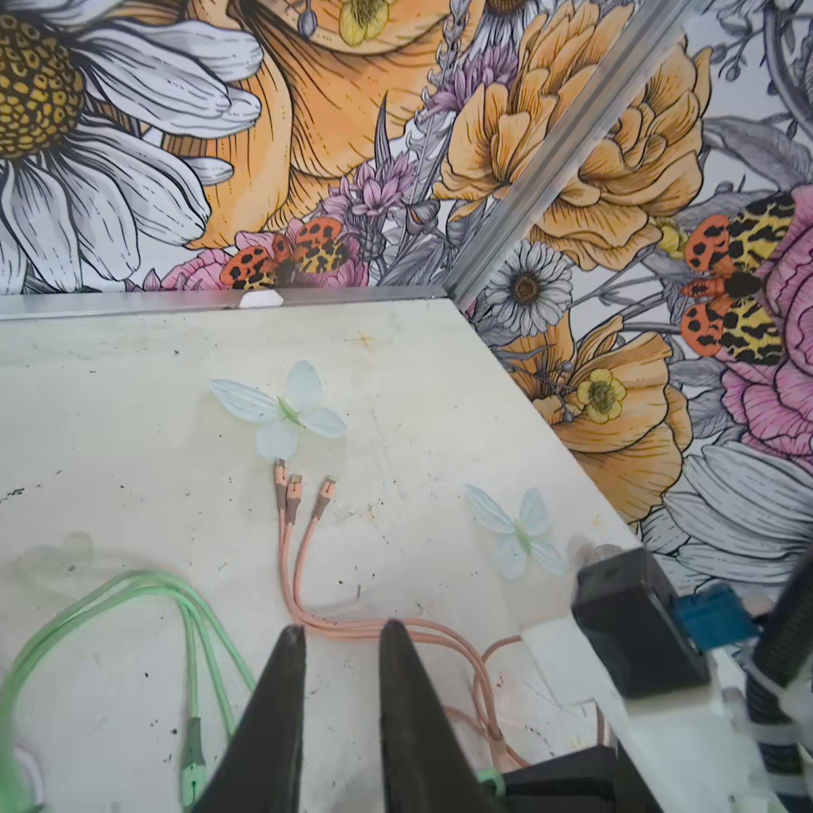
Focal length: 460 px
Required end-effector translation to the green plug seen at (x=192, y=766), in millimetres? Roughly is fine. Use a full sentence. Reaching the green plug seen at (x=192, y=766) means the fingers travel 76 mm to the left, 165 mm down and 60 mm forward.
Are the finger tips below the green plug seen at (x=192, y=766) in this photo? No.
